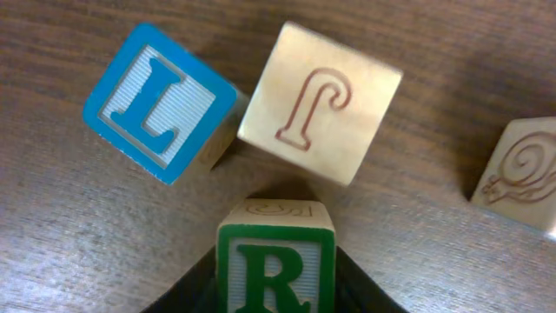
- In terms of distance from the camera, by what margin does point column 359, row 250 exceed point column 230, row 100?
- 3.0 cm
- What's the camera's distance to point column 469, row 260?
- 10.0 cm
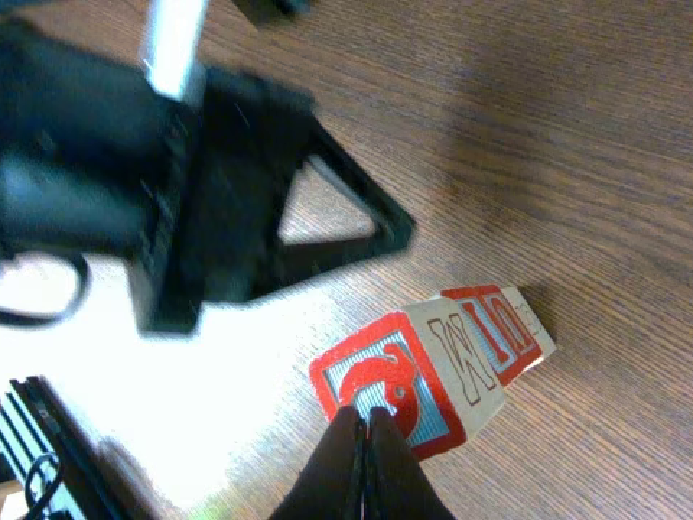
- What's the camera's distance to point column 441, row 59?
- 22.3 cm
